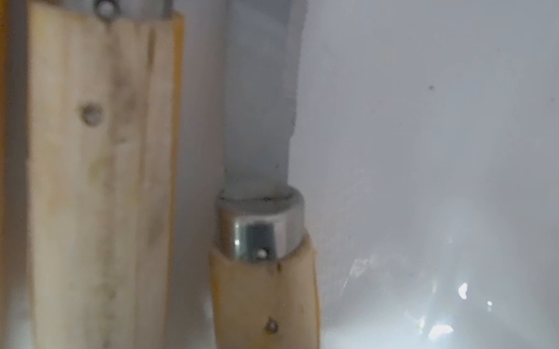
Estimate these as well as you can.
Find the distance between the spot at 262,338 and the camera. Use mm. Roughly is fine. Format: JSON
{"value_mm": 86}
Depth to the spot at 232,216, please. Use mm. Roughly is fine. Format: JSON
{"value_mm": 84}
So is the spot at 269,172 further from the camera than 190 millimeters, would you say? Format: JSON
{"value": false}
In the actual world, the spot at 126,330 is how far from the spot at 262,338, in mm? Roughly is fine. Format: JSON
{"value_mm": 27}
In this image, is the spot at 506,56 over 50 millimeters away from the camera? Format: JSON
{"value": true}
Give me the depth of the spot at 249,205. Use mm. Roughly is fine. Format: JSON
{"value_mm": 86}
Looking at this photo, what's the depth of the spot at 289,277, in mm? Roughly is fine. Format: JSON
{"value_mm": 86}
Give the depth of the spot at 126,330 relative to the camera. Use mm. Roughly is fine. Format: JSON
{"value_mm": 77}
